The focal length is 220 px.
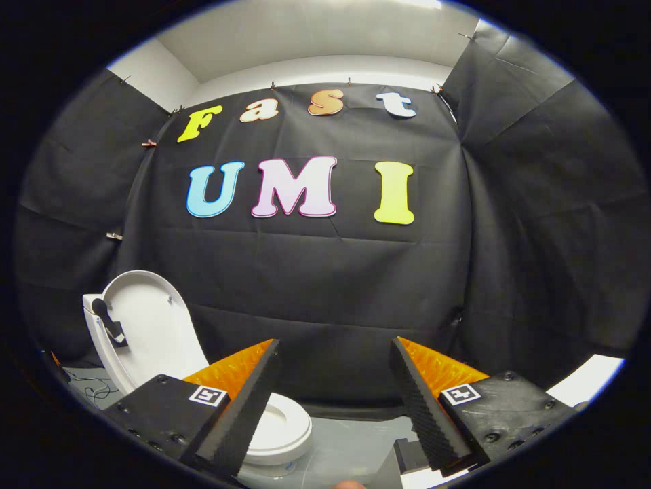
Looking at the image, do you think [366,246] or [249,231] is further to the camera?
[249,231]

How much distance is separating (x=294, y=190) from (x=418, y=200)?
49.4cm

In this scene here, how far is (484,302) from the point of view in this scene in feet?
1.940

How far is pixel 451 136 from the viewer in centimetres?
82.0

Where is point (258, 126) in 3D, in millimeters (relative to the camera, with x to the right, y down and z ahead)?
(-381, -747, 1029)

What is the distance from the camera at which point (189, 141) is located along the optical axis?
112.5 centimetres

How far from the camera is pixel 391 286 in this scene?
2.440 feet

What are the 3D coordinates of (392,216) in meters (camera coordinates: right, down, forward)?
(0.248, -0.118, 0.790)

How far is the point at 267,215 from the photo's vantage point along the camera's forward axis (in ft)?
2.866

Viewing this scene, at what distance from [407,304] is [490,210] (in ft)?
1.647

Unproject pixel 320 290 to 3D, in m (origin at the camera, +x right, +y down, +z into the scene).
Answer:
(-0.019, 0.188, 0.781)

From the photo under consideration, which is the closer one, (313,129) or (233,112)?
(313,129)

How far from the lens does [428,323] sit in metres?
0.696

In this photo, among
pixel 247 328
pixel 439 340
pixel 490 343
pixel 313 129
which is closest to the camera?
pixel 490 343

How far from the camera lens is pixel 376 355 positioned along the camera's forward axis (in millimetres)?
704

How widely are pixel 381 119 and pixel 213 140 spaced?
3.114 ft

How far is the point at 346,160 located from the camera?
0.870 meters

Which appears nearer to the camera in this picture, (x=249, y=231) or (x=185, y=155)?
(x=249, y=231)

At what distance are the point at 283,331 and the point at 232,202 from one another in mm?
664

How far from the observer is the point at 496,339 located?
1.634 feet

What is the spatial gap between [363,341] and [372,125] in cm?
106.8

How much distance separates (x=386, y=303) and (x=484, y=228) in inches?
18.83

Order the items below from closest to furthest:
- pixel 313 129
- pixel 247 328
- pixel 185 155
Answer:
pixel 247 328 → pixel 313 129 → pixel 185 155
